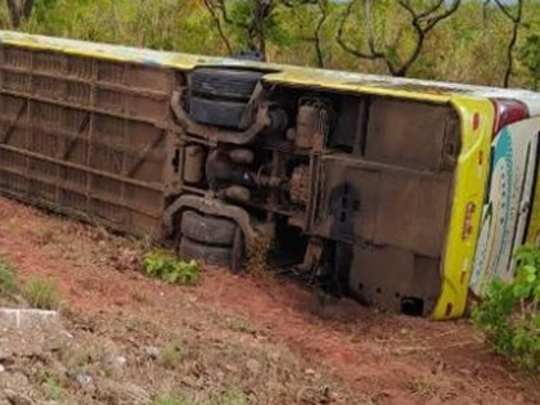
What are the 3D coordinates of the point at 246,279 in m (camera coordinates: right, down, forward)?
(-0.20, 0.65, 7.99)

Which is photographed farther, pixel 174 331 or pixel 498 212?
pixel 498 212

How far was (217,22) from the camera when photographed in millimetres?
14399

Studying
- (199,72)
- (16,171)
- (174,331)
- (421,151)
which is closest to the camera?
(174,331)

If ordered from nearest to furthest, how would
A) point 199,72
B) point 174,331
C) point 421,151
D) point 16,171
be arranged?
point 174,331 < point 421,151 < point 199,72 < point 16,171

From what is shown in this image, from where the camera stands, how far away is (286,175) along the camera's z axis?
314 inches

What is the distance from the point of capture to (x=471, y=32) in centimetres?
1496

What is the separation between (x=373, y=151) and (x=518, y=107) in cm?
117

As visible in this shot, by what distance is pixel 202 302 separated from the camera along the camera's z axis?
289 inches

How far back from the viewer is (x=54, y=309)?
5.65 metres

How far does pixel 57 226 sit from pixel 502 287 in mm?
4971

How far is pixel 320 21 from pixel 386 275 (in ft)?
24.2

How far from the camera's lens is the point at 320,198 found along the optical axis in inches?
297

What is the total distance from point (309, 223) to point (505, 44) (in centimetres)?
655

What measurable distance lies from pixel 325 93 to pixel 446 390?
2.87 m

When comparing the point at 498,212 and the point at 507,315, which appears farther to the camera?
the point at 498,212

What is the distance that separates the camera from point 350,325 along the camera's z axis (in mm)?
7161

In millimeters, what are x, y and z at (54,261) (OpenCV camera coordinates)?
(-1818, 501, 7869)

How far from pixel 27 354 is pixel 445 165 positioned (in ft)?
11.5

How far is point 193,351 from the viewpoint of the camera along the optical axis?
5.28 metres

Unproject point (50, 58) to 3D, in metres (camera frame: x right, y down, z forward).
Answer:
(-2.31, -1.52, 9.76)

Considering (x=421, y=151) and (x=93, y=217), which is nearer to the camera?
(x=421, y=151)

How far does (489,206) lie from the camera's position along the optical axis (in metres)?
7.16
